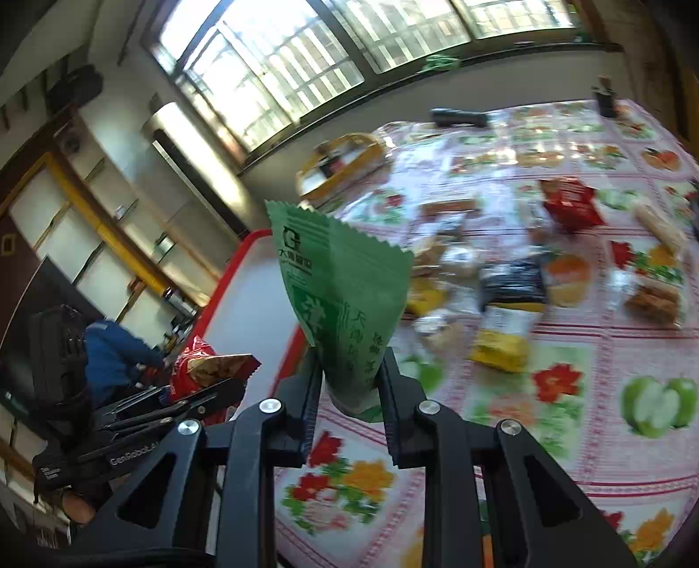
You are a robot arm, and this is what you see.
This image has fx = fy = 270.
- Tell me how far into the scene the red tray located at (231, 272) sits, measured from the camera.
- The distance between the camera and the red tray located at (231, 272) comes out to 17.1in.
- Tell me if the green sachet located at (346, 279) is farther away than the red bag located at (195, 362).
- no
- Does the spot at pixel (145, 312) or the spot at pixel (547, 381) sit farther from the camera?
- When the spot at pixel (145, 312) and the spot at pixel (547, 381) are compared by camera distance, the farther is the spot at pixel (145, 312).
